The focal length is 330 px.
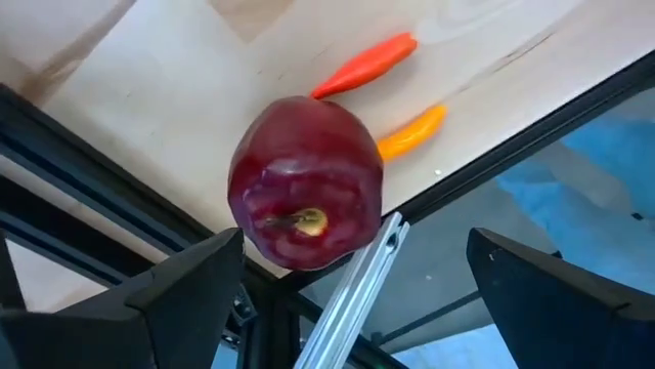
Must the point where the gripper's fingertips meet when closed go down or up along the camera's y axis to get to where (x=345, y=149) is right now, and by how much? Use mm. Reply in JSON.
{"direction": "up", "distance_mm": 35}

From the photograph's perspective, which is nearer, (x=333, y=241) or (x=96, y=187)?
(x=333, y=241)

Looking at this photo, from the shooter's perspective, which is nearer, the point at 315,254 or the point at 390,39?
the point at 315,254

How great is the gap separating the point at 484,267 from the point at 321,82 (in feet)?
0.407

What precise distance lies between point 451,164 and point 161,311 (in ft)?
0.638

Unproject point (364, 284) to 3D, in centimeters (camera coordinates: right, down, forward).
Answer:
(2.4, 6.6, 22.4)

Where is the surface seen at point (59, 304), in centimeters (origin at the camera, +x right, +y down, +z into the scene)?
(-21.2, 9.2, 25.8)

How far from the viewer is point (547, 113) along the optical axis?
0.201 metres

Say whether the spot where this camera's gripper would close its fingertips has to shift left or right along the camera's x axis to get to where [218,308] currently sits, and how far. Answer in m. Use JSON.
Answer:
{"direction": "left", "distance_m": 0.039}

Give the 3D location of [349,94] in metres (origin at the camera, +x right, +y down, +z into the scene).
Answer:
(0.011, -0.051, 0.183)

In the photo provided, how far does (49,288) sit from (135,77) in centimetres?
18.8

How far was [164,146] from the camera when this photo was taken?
0.193m

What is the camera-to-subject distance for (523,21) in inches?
6.58

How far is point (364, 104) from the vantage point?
0.616ft

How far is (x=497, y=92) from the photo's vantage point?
7.48 inches

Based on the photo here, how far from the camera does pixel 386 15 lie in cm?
16.1

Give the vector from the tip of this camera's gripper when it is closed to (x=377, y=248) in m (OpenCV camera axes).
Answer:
(0.023, 0.024, 0.125)

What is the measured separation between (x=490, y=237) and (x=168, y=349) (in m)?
0.086

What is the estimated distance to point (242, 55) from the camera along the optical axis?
16.7 cm

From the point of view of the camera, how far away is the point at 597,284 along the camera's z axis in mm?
68

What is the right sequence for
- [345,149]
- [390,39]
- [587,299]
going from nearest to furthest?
[587,299], [345,149], [390,39]

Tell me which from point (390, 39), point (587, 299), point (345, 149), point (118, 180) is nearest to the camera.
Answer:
point (587, 299)

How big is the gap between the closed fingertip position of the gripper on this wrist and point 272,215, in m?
0.040

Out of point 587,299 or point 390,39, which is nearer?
point 587,299

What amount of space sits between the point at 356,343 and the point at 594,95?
0.280 m

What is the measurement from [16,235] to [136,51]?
137mm

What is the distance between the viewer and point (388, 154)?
0.197 metres
